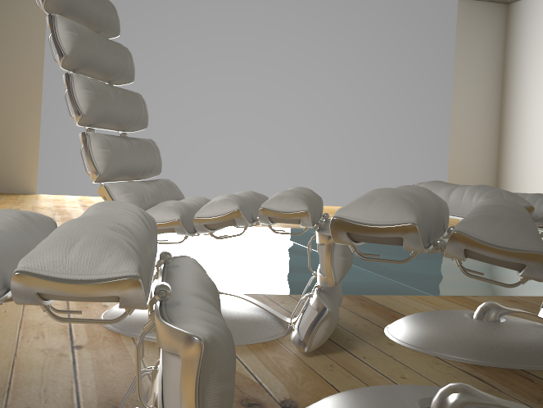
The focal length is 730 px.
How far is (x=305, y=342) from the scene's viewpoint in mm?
1778

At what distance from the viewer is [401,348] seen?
1.94 m

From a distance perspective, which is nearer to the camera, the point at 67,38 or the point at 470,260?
the point at 67,38

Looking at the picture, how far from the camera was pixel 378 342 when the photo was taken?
6.52 feet

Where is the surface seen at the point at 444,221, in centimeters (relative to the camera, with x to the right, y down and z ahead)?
(33, 3, 142)

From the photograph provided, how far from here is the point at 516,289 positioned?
305 cm

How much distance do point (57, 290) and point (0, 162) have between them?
22.2ft

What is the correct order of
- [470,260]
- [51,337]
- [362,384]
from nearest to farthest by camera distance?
[362,384]
[51,337]
[470,260]

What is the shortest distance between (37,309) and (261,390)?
89cm

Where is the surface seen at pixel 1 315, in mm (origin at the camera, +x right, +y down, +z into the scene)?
(-748, 309, 1994)

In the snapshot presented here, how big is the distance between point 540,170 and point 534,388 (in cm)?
673

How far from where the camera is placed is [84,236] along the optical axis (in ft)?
2.38

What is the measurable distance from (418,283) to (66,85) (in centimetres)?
178

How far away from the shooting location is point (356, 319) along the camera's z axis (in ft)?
7.41

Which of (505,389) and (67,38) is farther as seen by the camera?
(67,38)

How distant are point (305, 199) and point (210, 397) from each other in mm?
1143

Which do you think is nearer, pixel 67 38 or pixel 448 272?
pixel 67 38

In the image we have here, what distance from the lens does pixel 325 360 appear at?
1779mm

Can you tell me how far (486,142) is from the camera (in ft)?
28.2

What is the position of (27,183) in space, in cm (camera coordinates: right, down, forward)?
(-242, -20, 707)

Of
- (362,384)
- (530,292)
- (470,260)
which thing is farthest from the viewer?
(470,260)

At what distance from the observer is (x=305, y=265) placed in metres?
3.36

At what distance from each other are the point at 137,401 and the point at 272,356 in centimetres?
46
